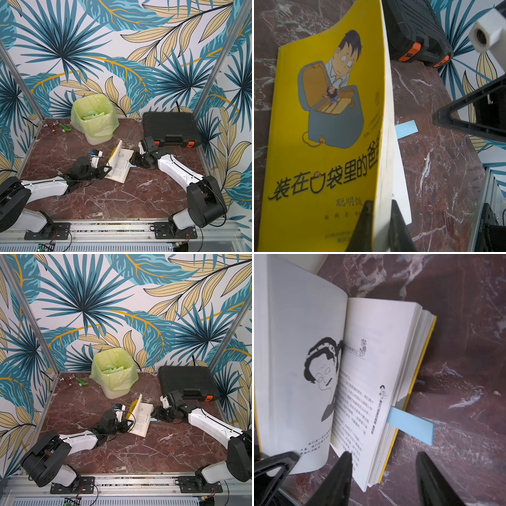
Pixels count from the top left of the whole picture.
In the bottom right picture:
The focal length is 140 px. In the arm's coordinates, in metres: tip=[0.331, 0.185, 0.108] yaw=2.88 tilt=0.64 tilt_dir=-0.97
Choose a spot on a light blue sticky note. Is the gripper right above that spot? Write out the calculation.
Light blue sticky note: pixel (410, 425)
Going straight down, the gripper lands at: (410, 429)
Offset right in the image ≈ 0.000 m
Offset up in the image ≈ 0.003 m
Image right, in the arm's axes = (cos(yaw), sin(yaw)) = (cos(2.88), sin(2.88)) = (-0.966, 0.259)
Image up, in the arm's axes = (-sin(yaw), cos(yaw)) = (-0.259, -0.966)
Move = offset right × image right + offset up × image up = 0.000 × (-0.966, 0.259) + 0.003 × (-0.259, -0.966) = (-0.001, -0.003) m
Target = tip + move = (0.331, 0.185) + (-0.001, -0.003) = (0.330, 0.182) m
Distance to move = √((-0.001)² + (-0.003)²) = 0.003 m
Lined up (within 0.02 m)? 0.003 < 0.02, so yes
